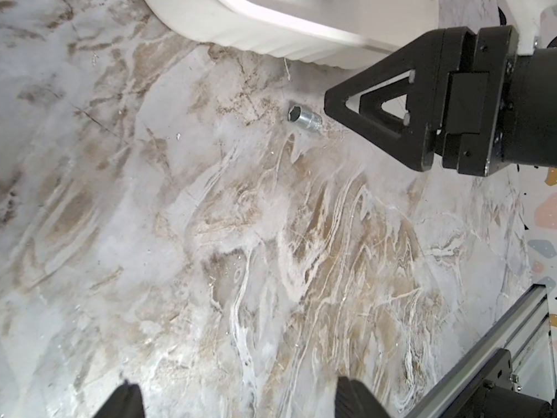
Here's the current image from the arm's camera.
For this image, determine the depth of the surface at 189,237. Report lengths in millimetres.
217 millimetres
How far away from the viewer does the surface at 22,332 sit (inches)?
6.2 inches
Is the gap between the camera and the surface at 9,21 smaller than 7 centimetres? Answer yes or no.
no
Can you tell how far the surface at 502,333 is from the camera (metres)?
0.532 metres
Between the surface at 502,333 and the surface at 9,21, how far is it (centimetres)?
60.7 centimetres
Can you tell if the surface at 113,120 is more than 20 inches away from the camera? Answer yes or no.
no
